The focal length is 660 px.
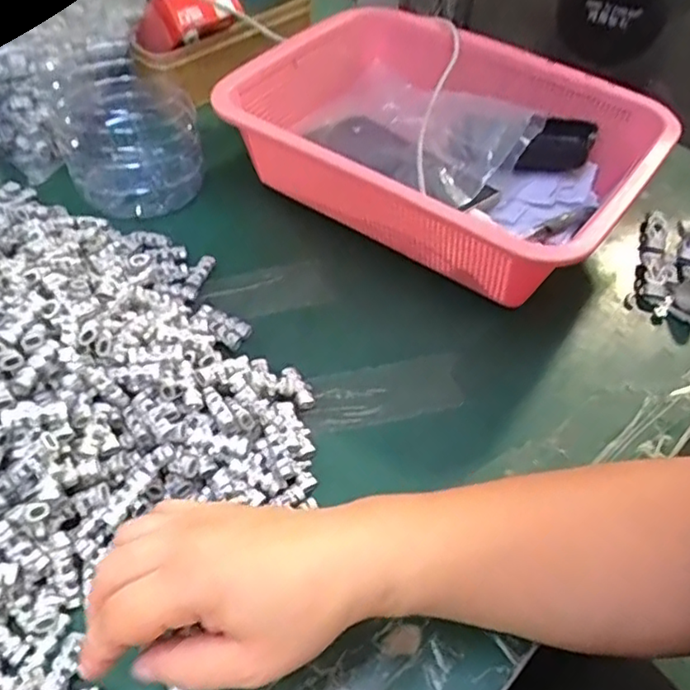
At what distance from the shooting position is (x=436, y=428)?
0.403 metres

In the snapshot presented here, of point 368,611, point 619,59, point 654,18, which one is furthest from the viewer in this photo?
point 619,59

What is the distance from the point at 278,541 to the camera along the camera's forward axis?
0.874ft

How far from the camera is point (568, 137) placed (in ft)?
1.714

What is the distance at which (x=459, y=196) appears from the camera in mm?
471

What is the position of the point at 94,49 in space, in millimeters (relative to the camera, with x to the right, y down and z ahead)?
(-209, -247, 550)

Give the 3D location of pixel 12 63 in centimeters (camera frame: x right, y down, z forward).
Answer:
(-26.2, -22.2, 51.7)

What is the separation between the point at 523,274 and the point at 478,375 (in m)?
0.071

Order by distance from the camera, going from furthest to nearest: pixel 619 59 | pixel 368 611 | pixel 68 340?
1. pixel 619 59
2. pixel 68 340
3. pixel 368 611

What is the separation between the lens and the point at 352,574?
269mm

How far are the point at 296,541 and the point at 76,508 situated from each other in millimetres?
141

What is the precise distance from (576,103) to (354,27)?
8.08 inches

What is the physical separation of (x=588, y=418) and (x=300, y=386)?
18.0 cm

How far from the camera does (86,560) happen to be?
325 millimetres

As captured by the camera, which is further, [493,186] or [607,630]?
[493,186]

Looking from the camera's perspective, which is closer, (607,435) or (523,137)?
(607,435)

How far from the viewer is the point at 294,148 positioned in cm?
46.3

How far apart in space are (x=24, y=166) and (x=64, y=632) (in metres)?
0.395

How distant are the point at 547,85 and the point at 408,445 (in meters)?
0.344

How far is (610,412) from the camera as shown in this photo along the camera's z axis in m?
0.417

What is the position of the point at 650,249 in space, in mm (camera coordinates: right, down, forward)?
(237, -74, 512)

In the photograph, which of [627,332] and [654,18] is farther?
[654,18]

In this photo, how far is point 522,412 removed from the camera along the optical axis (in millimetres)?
410
